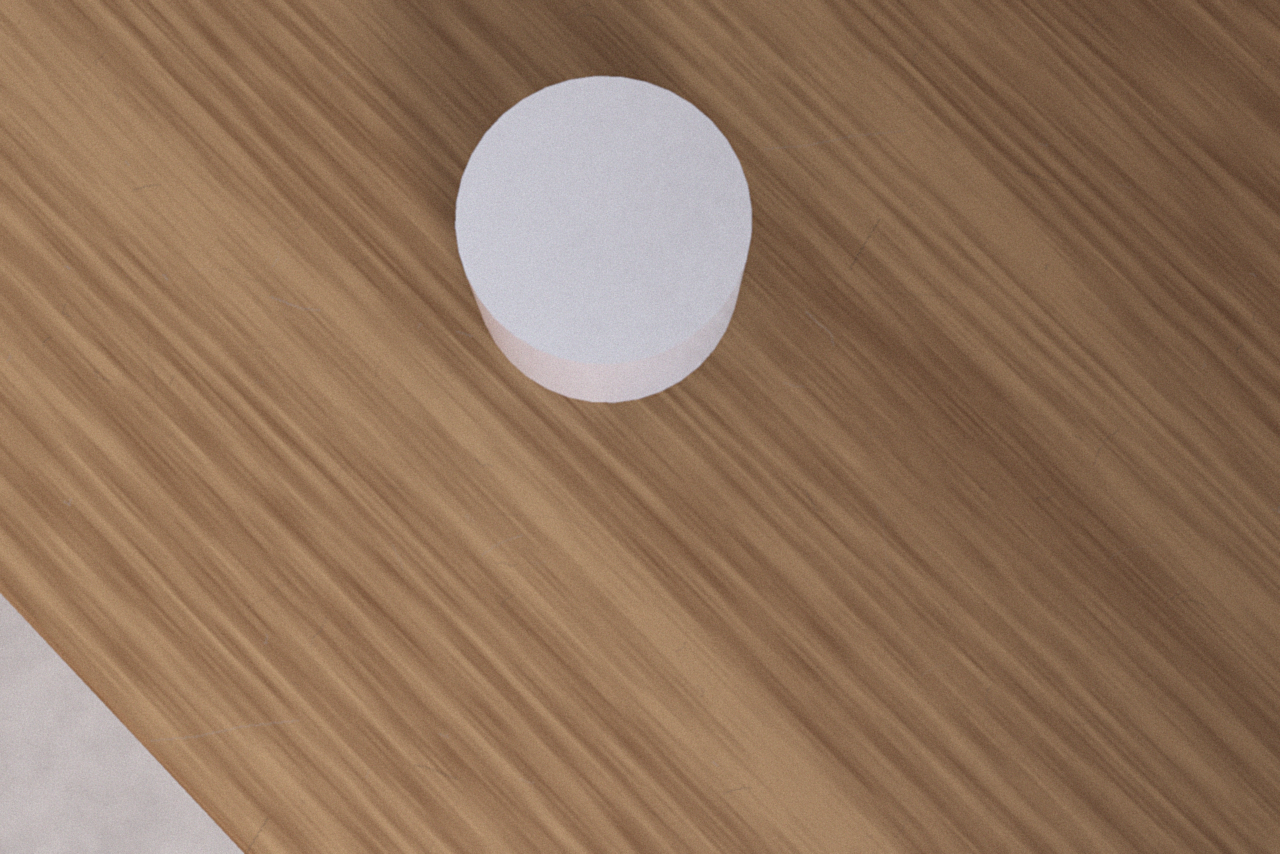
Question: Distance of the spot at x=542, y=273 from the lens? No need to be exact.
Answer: It's about 0.34 metres away.

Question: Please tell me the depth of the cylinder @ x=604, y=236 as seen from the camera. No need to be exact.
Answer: That's 0.35 metres.

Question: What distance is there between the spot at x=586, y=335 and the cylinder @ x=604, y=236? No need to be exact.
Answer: roughly 0.02 metres

